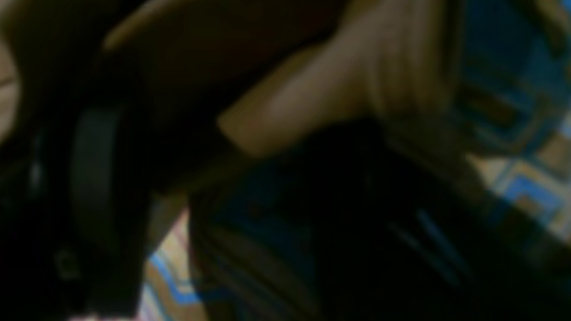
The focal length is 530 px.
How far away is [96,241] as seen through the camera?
7.9 cm

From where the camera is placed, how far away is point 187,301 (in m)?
0.124

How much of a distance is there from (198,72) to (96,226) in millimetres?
39

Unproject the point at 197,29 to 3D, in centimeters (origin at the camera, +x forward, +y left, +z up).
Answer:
(9.8, 1.7, 2.5)

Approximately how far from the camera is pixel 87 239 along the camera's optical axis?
0.079 meters

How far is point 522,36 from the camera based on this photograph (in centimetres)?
9.8

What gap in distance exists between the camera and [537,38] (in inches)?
3.84

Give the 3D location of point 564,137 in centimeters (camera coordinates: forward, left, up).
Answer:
(9.6, -4.7, 0.4)

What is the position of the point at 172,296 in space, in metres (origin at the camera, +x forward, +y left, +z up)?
(0.126, 0.028, -0.033)

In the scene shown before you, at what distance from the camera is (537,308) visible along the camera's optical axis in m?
0.065

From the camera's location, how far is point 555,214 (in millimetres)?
96

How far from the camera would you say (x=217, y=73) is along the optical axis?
0.338 ft

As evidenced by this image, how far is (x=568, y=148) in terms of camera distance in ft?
0.313
